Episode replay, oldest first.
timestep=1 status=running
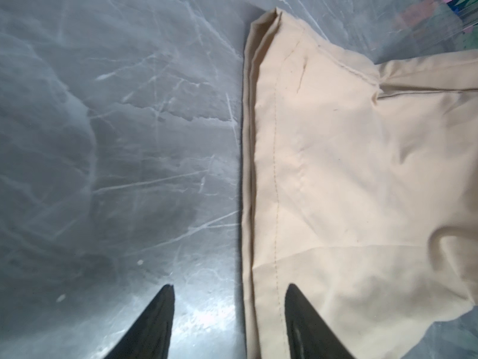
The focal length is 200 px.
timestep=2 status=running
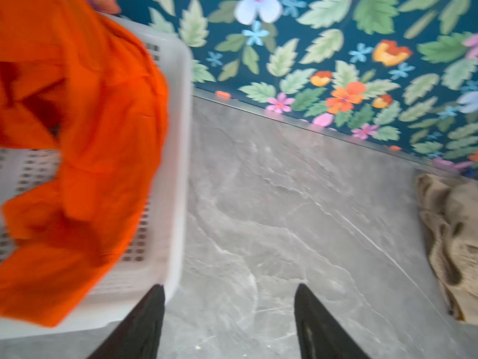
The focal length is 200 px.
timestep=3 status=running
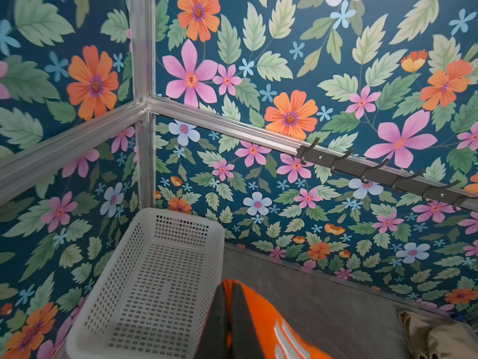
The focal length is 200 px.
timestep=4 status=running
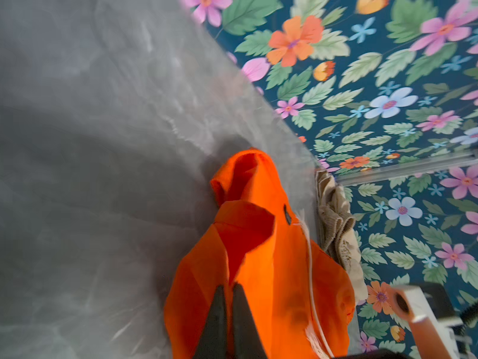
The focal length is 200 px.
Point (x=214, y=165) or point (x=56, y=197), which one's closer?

point (x=56, y=197)

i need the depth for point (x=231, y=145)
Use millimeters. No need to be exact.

251

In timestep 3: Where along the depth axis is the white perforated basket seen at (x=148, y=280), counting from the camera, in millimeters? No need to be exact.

536

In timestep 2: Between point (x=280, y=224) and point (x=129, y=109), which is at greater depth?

point (x=280, y=224)

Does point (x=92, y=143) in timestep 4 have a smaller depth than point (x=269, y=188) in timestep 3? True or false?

True

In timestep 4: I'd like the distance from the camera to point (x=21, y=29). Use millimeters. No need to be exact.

108

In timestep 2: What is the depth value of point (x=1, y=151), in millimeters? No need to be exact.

252

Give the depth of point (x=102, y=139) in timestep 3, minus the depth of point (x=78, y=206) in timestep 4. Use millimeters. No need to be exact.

242

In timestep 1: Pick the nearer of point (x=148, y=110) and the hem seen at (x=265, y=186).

point (x=148, y=110)

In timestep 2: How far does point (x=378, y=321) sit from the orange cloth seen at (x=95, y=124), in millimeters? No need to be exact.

542

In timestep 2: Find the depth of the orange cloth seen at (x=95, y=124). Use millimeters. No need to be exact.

230

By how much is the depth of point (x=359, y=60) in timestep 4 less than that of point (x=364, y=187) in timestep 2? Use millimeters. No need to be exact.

135

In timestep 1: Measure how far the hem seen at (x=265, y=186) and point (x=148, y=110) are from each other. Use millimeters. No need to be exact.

97

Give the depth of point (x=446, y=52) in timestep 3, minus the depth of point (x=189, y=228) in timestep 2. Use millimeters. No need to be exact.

54

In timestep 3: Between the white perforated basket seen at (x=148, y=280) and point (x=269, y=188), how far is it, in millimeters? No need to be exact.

415

